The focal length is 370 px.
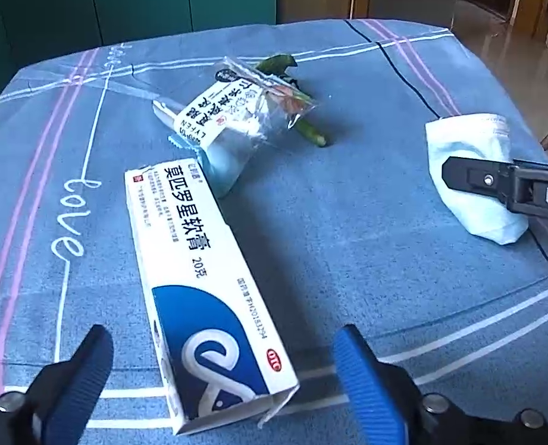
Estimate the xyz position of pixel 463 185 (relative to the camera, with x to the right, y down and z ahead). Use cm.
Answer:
(10.6, -2.1, 18.4)

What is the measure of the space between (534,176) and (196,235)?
0.156 metres

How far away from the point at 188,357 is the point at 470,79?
38.4 centimetres

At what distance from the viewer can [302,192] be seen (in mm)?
216

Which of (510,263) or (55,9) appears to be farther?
(55,9)

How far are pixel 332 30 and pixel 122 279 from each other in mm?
392

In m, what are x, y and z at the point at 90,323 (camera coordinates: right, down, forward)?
(-0.083, 0.046, 0.148)

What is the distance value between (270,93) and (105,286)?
0.145 metres

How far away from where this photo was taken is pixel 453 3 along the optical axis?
1660mm

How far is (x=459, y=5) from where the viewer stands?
3.114 metres

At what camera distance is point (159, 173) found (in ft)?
0.609

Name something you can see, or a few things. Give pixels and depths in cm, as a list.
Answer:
- ointment box [202,294]: 13.1 cm

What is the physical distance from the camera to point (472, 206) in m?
0.189

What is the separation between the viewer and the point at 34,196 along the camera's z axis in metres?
0.202

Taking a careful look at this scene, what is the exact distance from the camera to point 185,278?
0.136m

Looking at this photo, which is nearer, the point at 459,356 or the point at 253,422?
the point at 253,422

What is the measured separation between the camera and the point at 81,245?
0.586 ft

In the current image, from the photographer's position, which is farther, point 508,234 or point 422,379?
point 508,234
